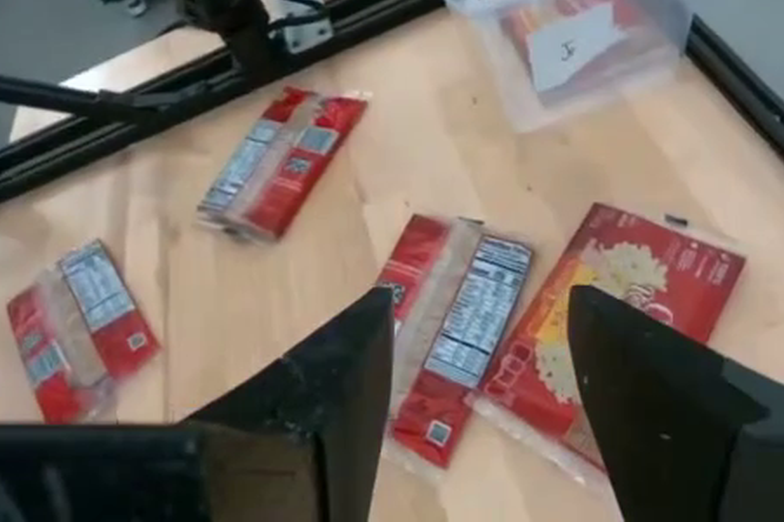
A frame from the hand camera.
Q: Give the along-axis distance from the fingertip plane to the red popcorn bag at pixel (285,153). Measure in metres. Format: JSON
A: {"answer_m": 0.415}
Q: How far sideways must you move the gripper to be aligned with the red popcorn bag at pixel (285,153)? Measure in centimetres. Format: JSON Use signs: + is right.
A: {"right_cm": -14.1}
